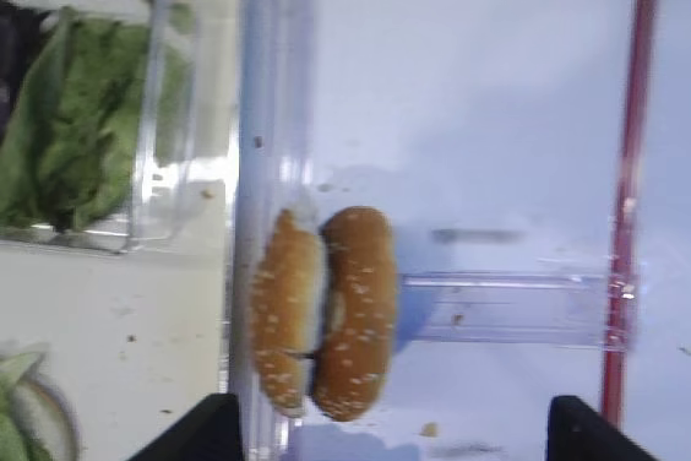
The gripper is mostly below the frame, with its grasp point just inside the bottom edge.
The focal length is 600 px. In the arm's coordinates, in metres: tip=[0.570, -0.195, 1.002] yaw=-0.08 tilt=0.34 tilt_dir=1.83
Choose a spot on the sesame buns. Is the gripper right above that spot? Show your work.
Sesame buns: at (363, 307)
Where the gripper would land: (433, 317)
Gap right in the picture ~ -0.022 m
Gap up in the picture ~ 0.014 m
Picture right, in the arm's axes = (cos(yaw), sin(yaw)) = (cos(-0.08), sin(-0.08)) = (0.997, -0.080)
Picture up, in the arm's axes = (-sin(yaw), cos(yaw)) = (0.080, 0.997)
Move = gap right * picture right + gap up * picture up = -0.022 * (0.997, -0.080) + 0.014 * (0.080, 0.997) = (-0.021, 0.016) m
New position = tip + move = (0.570, -0.195) + (-0.021, 0.016) = (0.549, -0.179) m
Distance to move = sqrt((-0.021)**2 + 0.016**2) = 0.026 m
Lined up (within 0.02 m)? 0.026 >= 0.02, so no
